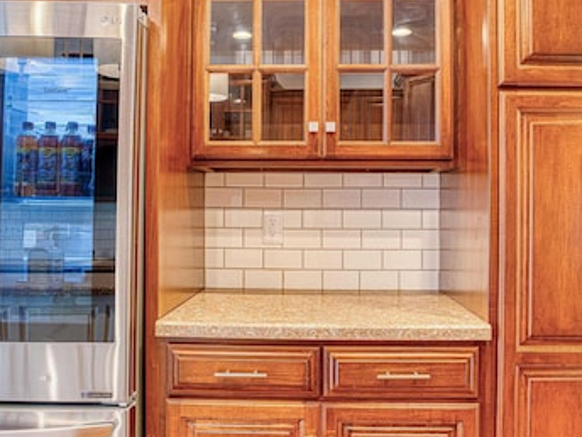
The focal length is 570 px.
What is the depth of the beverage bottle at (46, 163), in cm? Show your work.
Edge pixels: (50, 121), (46, 196)
Physical span: about 19.8 cm
Span in the image = sqrt((50 - 46)^2 + (196 - 121)^2) = 75 px
Distance from the camera = focal length * physical span / span in the image = 570 * 19.8 / 75 = 150.5 cm
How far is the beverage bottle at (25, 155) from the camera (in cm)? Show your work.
Edge pixels: (28, 121), (24, 197)
Physical span: about 20.1 cm
Span in the image = sqrt((28 - 24)^2 + (197 - 121)^2) = 76 px
Distance from the camera = focal length * physical span / span in the image = 570 * 20.1 / 76 = 150.8 cm
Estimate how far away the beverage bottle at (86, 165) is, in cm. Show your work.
Edge pixels: (88, 124), (86, 196)
Physical span: about 19.2 cm
Span in the image = sqrt((88 - 86)^2 + (196 - 124)^2) = 72 px
Distance from the camera = focal length * physical span / span in the image = 570 * 19.2 / 72 = 152.0 cm
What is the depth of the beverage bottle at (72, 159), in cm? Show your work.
Edge pixels: (72, 121), (70, 196)
Physical span: about 19.9 cm
Span in the image = sqrt((72 - 70)^2 + (196 - 121)^2) = 75 px
Distance from the camera = focal length * physical span / span in the image = 570 * 19.9 / 75 = 151.2 cm
